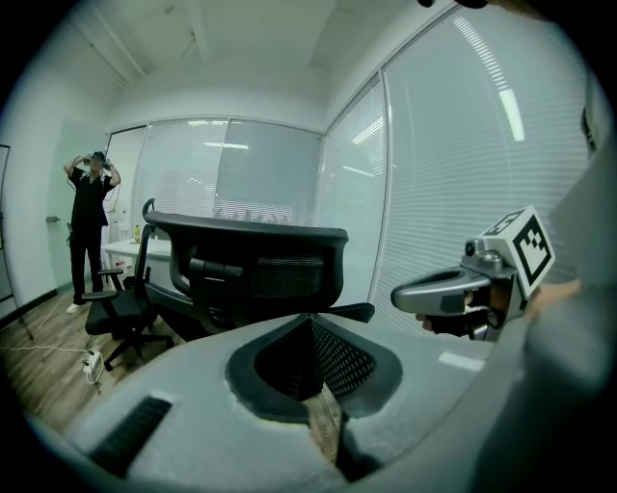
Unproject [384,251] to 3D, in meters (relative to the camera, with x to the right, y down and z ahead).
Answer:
(0.432, 0.039, 0.776)

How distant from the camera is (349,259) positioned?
109.2cm

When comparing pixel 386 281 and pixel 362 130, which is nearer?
pixel 386 281

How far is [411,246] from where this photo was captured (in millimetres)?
610

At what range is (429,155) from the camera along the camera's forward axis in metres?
0.490

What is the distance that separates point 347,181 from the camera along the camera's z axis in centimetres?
116.4

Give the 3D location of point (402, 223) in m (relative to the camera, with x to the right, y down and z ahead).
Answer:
(0.479, -0.109, 0.664)

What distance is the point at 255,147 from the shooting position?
1.542 m

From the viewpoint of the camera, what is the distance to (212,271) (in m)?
0.122

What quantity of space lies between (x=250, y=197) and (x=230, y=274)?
1750 mm

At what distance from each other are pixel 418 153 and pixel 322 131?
5.292ft

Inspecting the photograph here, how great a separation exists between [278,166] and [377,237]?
1.482 m

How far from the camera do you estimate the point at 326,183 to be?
1.575 meters

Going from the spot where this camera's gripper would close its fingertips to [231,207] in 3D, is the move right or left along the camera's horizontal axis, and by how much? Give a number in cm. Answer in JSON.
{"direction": "left", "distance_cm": 92.8}

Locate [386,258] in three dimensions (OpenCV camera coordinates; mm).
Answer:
(436, 76, 759)

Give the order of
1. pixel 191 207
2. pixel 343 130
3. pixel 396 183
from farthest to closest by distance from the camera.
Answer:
pixel 191 207
pixel 343 130
pixel 396 183

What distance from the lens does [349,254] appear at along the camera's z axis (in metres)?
1.097

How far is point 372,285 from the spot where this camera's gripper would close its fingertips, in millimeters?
847

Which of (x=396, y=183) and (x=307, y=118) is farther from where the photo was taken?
(x=307, y=118)

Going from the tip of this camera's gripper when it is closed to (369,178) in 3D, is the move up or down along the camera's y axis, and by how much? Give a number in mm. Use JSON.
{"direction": "up", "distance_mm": 511}

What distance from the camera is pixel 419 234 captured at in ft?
1.866

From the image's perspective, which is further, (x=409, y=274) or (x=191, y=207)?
(x=191, y=207)

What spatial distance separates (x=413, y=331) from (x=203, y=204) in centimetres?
218.5

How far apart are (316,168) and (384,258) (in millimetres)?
1534

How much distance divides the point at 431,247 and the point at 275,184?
5.529 ft

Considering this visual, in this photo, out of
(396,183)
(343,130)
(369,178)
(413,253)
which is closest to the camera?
(413,253)

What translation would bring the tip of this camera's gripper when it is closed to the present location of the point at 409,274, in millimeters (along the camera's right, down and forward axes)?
(474, 90, 499)
